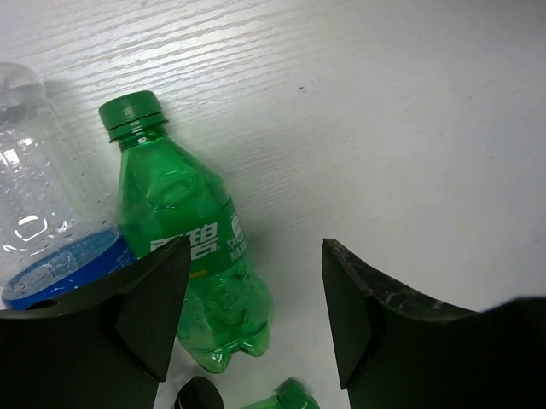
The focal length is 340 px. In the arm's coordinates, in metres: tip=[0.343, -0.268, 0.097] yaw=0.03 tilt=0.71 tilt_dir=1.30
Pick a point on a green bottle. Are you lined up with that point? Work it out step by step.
Green bottle: pixel (171, 198)
Spot straight below the gripper: (241, 224)
Error right in the image ≈ -0.035 m
Error up in the image ≈ 0.018 m
Image right, in the arm's axes = (cos(yaw), sin(yaw)) = (cos(0.03), sin(0.03)) = (1.000, 0.030)
Image up, in the arm's axes = (-sin(yaw), cos(yaw)) = (-0.030, 1.000)
Move = error right * image right + error up * image up = -0.035 * (1.000, 0.030) + 0.018 * (-0.030, 1.000) = (-0.036, 0.017) m
Target = tip + move = (0.343, -0.268) + (-0.036, 0.017) = (0.307, -0.251) m
Length of the move = sqrt((-0.036)^2 + 0.017^2) = 0.040 m
Lined up (within 0.02 m)? 0.040 >= 0.02, so no
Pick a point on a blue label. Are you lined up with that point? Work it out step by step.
Blue label: pixel (18, 294)
Spot straight below the gripper: (241, 224)
Error right in the image ≈ -0.108 m
Error up in the image ≈ -0.025 m
Image right, in the arm's axes = (cos(yaw), sin(yaw)) = (cos(0.03), sin(0.03)) = (1.000, 0.030)
Image up, in the arm's axes = (-sin(yaw), cos(yaw)) = (-0.030, 1.000)
Move = error right * image right + error up * image up = -0.108 * (1.000, 0.030) + (-0.025) * (-0.030, 1.000) = (-0.107, -0.028) m
Target = tip + move = (0.343, -0.268) + (-0.107, -0.028) = (0.236, -0.296) m
Length of the move = sqrt((-0.107)^2 + (-0.028)^2) = 0.111 m
Lined up (within 0.02 m)? 0.111 >= 0.02, so no
